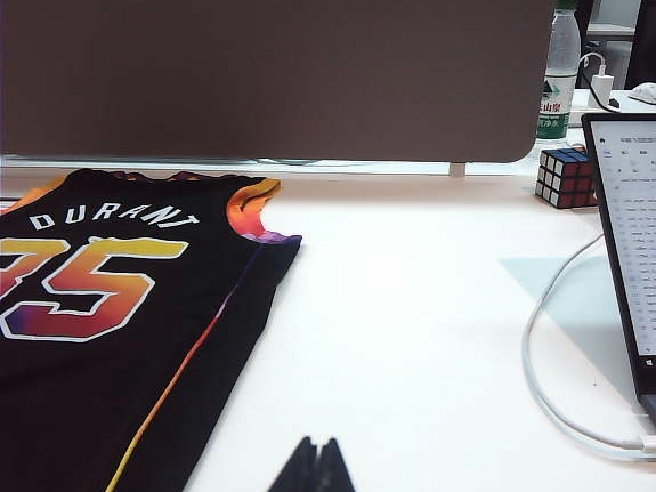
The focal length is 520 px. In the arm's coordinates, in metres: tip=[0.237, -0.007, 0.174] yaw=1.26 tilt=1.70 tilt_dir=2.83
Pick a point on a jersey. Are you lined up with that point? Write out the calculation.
Jersey: at (138, 282)
Spot straight below the gripper: below the image
Error right in the image ≈ -0.203 m
Error up in the image ≈ 0.342 m
Image right, in the arm's axes = (cos(yaw), sin(yaw)) = (cos(1.26), sin(1.26)) = (0.306, 0.952)
Image up, in the arm's axes = (-sin(yaw), cos(yaw)) = (-0.952, 0.306)
Move = error right · image right + error up · image up = -0.203 · (0.306, 0.952) + 0.342 · (-0.952, 0.306) = (-0.388, -0.089) m
New position = tip + move = (0.237, -0.007) + (-0.388, -0.089) = (-0.151, -0.096) m
Length of the move = √((-0.388)² + (-0.089)²) = 0.398 m
Lined up (within 0.02 m)? 0.398 ≥ 0.02, so no
